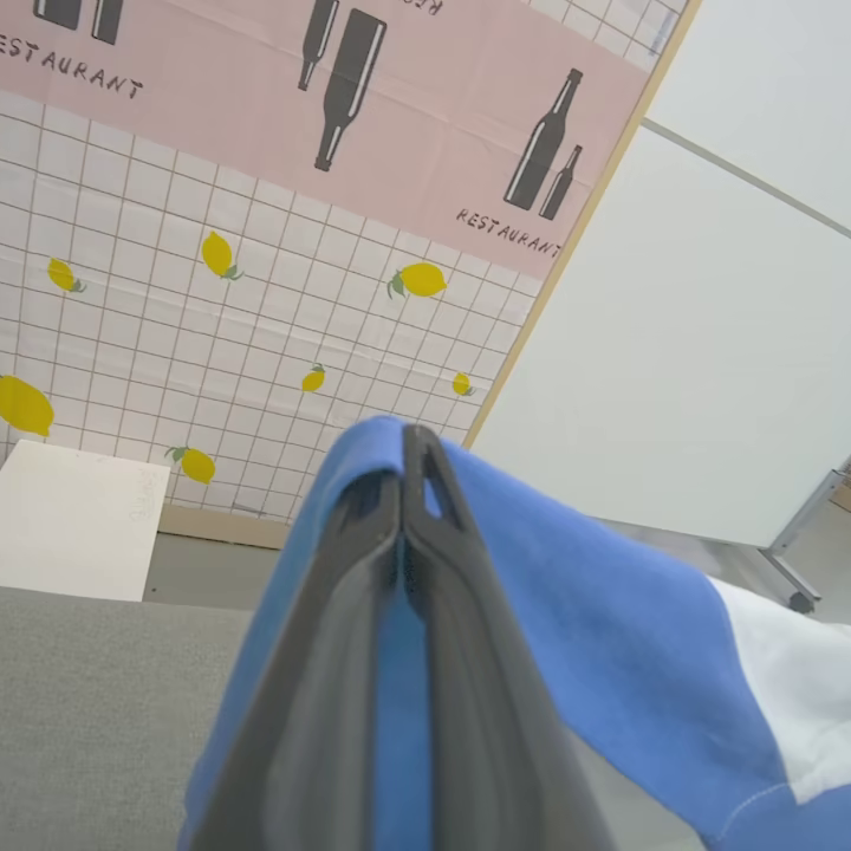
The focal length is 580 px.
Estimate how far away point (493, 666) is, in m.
0.06
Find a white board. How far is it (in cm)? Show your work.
Pixel: (733, 338)
Edges: (632, 522), (802, 214)
Apparent size = √((802 - 632)² + (522 - 214)²) = 352 px
Physical size ≈ 75.7 cm
Distance = focal length · physical size / apparent size = 580 · 75.7 / 352 = 124.7 cm
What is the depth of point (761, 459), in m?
1.39
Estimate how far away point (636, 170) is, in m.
0.95
